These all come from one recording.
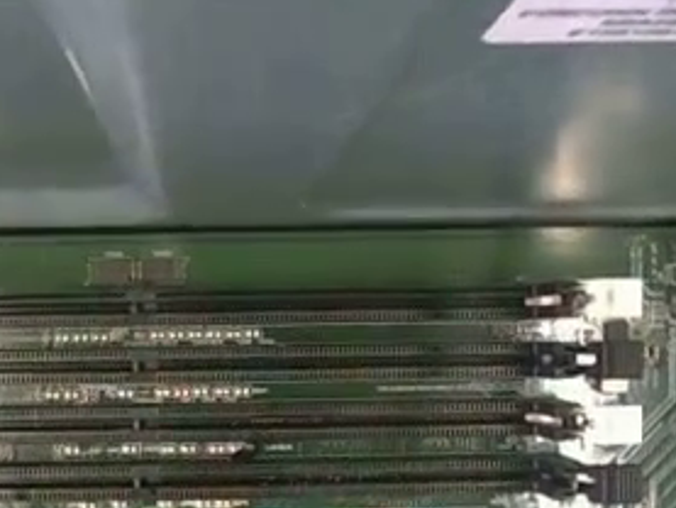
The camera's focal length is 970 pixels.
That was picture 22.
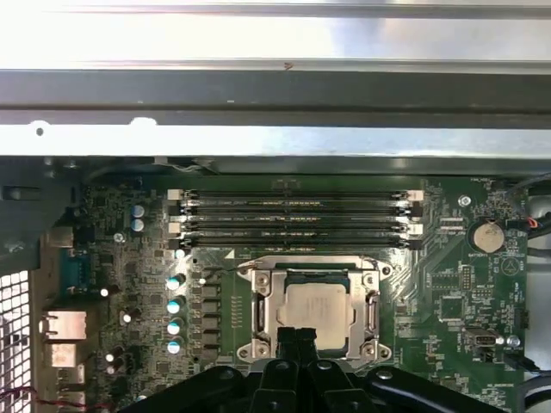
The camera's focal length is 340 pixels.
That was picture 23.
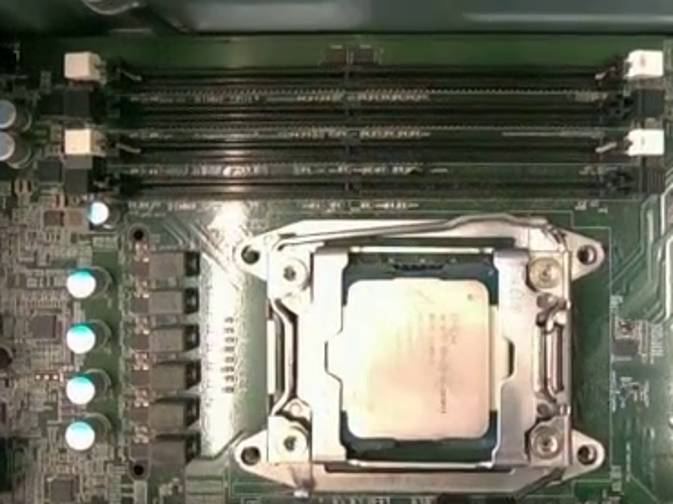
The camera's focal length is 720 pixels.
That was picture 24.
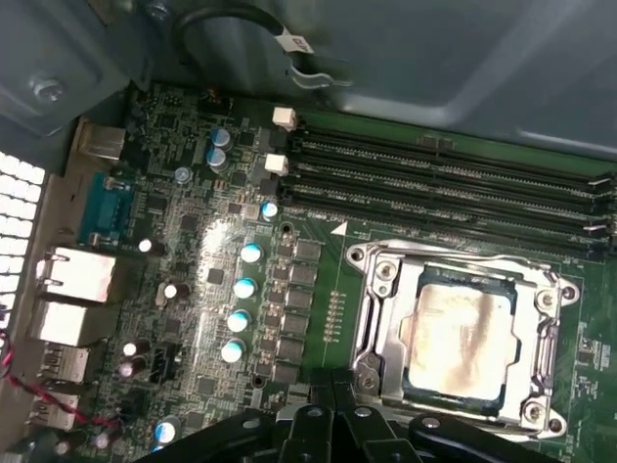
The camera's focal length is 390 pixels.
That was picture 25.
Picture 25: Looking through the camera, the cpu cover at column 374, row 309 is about 16.3 cm away.
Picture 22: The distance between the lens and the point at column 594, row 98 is 9.6 cm.
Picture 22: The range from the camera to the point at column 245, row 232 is 16.8 cm.
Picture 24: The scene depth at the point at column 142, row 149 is 20.8 cm.
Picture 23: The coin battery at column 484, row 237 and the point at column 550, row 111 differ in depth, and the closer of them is the point at column 550, row 111.
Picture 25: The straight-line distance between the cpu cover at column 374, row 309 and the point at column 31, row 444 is 14.1 cm.
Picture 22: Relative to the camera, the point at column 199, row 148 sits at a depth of 11.2 cm.
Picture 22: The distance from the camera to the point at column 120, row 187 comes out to 13.5 cm.
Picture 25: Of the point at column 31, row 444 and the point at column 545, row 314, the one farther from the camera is the point at column 545, row 314.
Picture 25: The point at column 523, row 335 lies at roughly 16.0 cm from the camera.
